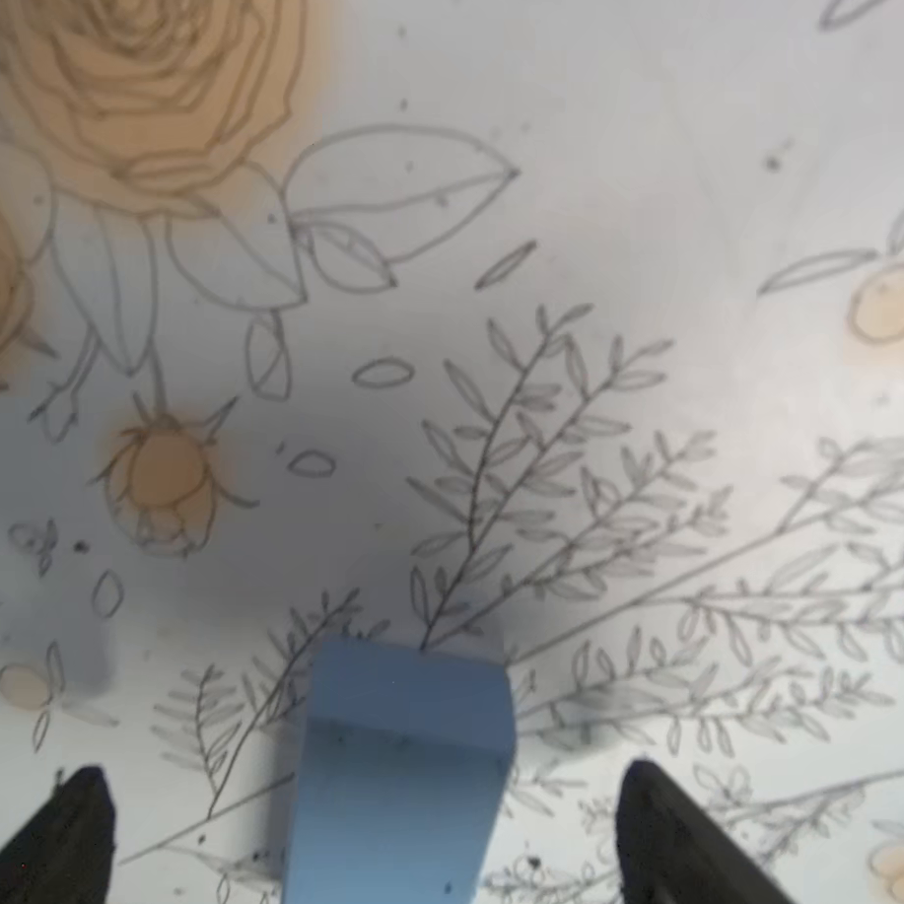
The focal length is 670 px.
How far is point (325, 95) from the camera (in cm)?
7.1
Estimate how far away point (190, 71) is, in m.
0.07
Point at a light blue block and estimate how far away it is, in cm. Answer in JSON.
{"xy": [408, 747], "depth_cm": 8.8}
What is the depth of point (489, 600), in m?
0.09
